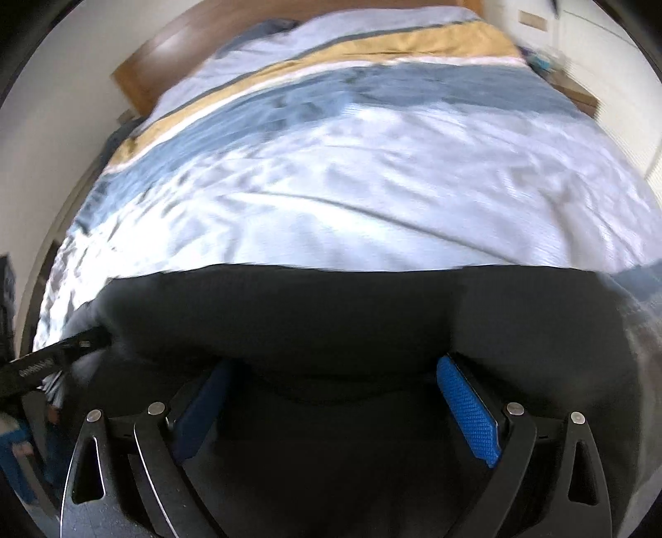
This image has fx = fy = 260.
Seen from the camera, point (341, 196) lies at a depth of 26 cm.
With point (518, 238) set to zero depth, point (159, 152) sits at 39 cm.
From the camera, point (382, 114) is more distant than point (464, 212) by 11 cm.
Point (399, 137) sits deeper in the scene than point (449, 226), by 8 cm.
From point (518, 238) to point (341, 196) it is 18 cm.
